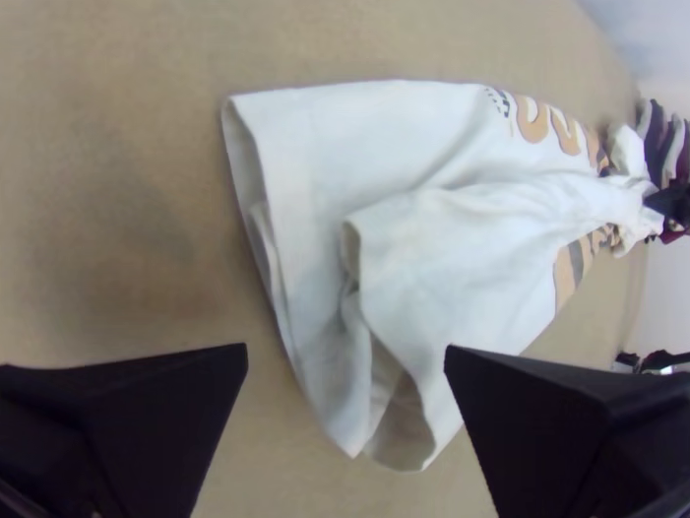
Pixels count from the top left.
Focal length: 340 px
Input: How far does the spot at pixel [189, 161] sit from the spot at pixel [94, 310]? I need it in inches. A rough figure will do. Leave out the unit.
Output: 3
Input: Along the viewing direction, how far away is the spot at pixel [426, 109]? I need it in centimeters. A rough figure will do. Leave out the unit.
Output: 16
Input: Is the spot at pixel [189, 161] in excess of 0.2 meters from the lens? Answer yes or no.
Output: No.
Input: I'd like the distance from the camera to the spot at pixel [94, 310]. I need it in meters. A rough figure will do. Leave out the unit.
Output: 0.10
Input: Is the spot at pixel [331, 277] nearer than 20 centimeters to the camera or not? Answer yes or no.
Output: Yes.
